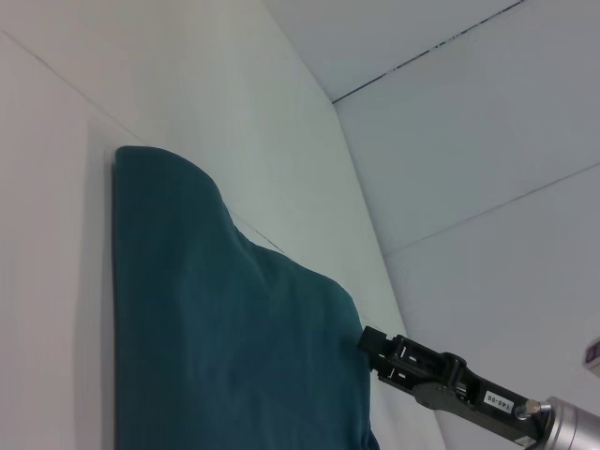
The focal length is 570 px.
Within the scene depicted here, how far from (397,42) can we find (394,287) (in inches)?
18.47

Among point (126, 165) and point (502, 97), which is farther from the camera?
point (502, 97)

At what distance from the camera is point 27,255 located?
0.271 meters

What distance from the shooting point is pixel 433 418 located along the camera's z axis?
872 mm

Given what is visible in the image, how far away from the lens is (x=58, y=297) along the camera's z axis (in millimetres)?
277

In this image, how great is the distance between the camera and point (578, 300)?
2.801 ft

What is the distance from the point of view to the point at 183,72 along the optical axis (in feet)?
1.778

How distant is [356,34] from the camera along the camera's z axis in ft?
3.490

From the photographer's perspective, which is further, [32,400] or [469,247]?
[469,247]

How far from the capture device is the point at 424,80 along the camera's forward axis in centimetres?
111.4

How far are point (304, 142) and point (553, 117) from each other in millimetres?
436

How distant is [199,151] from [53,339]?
26.3 cm

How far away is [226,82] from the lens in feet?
2.113

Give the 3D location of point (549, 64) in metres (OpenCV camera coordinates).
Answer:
(0.441, -0.284, 0.994)

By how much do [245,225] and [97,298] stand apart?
22.9 cm

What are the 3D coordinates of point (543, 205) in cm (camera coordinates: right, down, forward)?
(40.1, -3.7, 92.5)

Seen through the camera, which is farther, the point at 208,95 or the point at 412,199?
the point at 412,199

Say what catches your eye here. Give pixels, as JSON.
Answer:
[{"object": "shirt", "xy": [225, 338]}]
